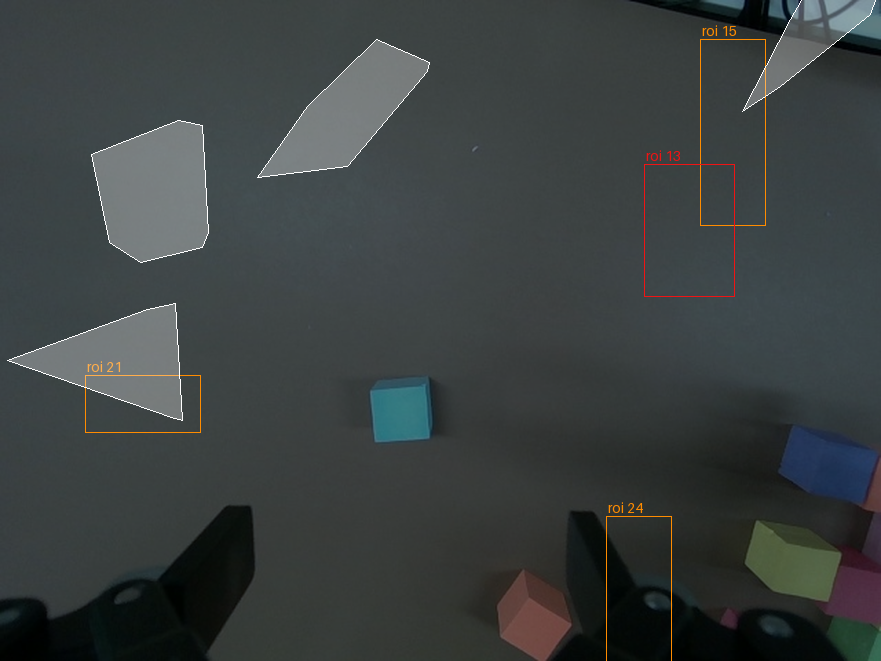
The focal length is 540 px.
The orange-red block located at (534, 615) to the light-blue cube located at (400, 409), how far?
0.279 m.
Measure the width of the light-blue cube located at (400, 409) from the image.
0.069 m.
